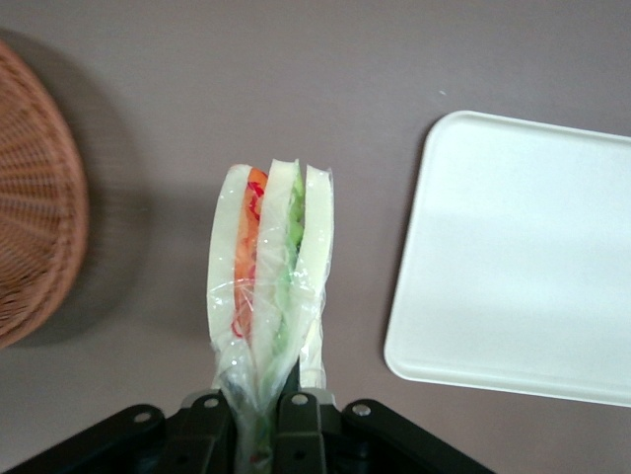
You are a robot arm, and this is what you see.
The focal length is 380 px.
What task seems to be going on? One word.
Moving

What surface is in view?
It is a plain, smooth grey surface.

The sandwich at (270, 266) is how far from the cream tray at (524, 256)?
Approx. 32.7 cm.

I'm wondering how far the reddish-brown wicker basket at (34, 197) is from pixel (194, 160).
Approx. 14.5 cm.

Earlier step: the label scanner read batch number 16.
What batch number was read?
The batch number read was 16.

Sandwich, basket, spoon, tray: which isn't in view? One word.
Spoon

